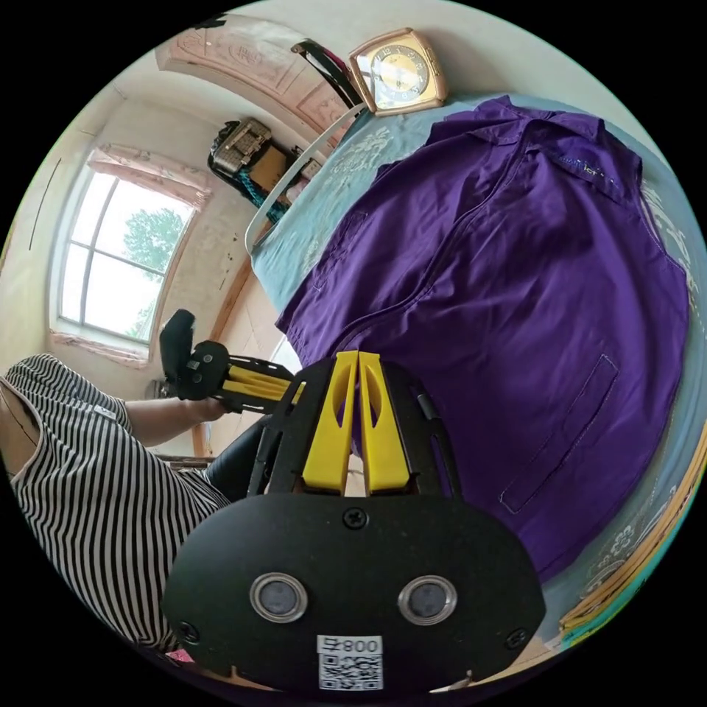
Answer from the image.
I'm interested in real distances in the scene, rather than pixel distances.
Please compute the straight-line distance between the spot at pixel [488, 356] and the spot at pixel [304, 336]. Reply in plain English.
317 millimetres or so.
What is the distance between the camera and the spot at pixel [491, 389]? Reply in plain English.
Depth: 186 millimetres.
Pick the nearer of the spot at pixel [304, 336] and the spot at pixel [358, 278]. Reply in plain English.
The spot at pixel [358, 278] is closer to the camera.
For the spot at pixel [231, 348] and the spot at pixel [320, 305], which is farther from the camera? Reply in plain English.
The spot at pixel [231, 348] is further away.
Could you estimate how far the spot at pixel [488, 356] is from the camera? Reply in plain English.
Estimated at 193 millimetres.
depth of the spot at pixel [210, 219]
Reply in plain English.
Roughly 2050 millimetres from the viewpoint.
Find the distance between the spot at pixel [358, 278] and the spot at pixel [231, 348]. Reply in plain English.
It comes to 2846 millimetres.
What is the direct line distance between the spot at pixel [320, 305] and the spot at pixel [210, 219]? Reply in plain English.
I'd say 3160 millimetres.
